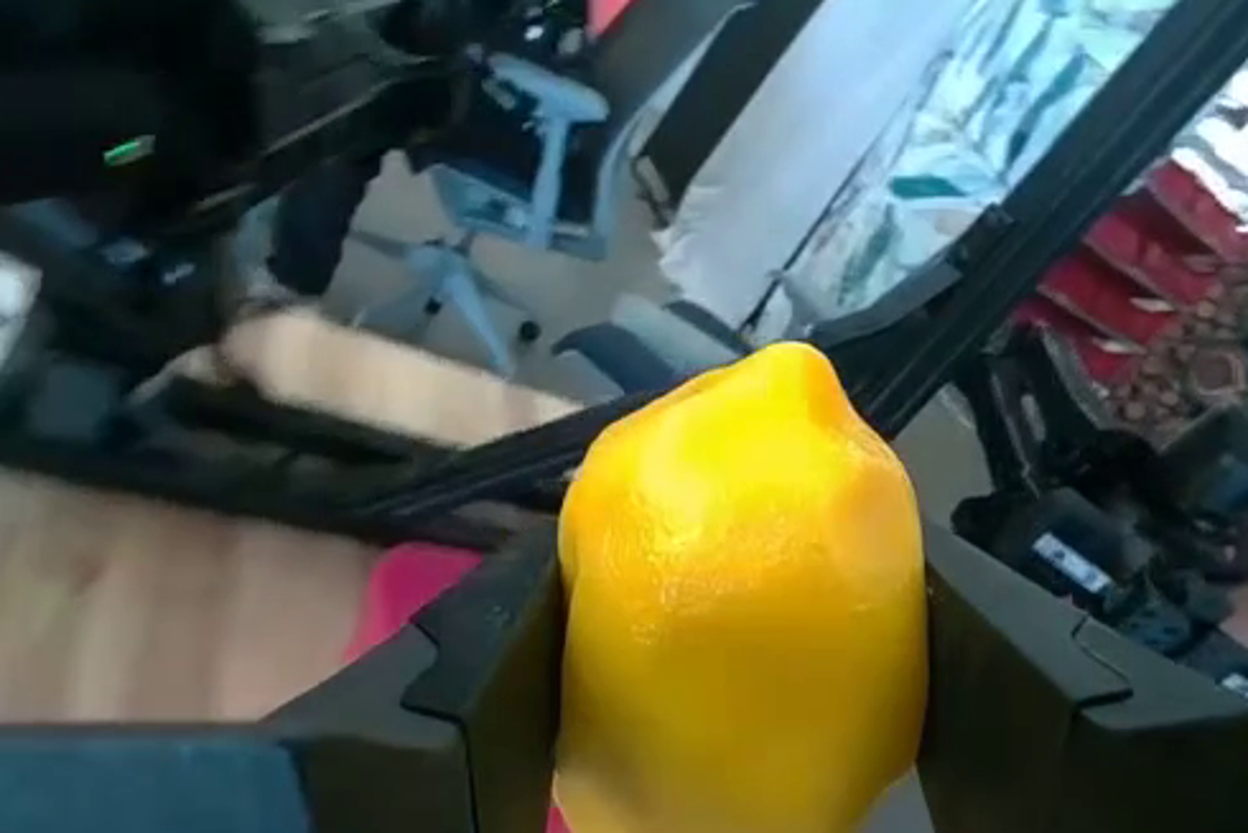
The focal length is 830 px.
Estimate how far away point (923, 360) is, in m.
0.433
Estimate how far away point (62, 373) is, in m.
0.328
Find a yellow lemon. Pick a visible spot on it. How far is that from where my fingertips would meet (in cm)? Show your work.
Where the fingertips would meet: at (726, 561), depth ≈ 11.0 cm
Yellow lemon: at (742, 689), depth ≈ 8.2 cm
Forward = object depth - fingertip depth = 8.2 - 11.0 = -2.8 cm
Right of the fingertips ≈ -0.1 cm
Down from the fingertips ≈ 0.8 cm
Total distance = sqrt(forward^2 + right^2 + down^2) = sqrt((-2.8)^2 + (-0.1)^2 + 0.8^2) = 2.9 cm
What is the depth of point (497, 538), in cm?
46.3
